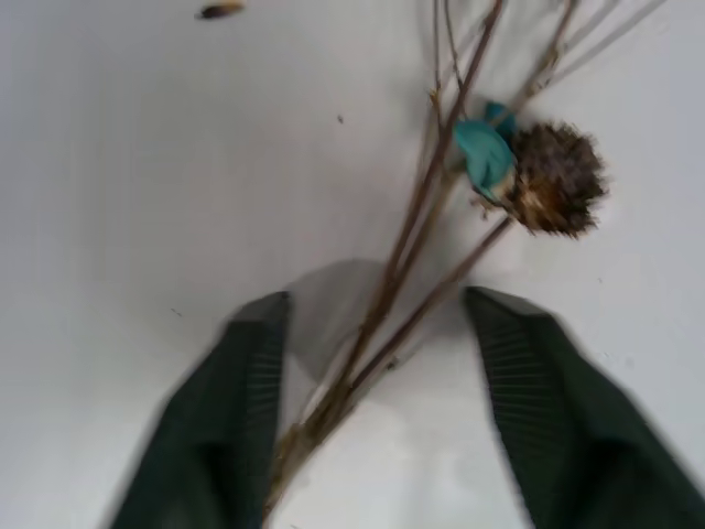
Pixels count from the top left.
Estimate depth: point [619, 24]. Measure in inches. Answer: Roughly 4.0 inches
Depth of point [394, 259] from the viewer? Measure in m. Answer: Roughly 0.103 metres
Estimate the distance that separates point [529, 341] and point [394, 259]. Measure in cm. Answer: Roughly 3.7 centimetres
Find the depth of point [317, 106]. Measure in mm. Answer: Roughly 105 millimetres
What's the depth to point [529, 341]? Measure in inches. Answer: Roughly 3.0 inches
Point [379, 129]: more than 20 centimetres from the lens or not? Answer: No
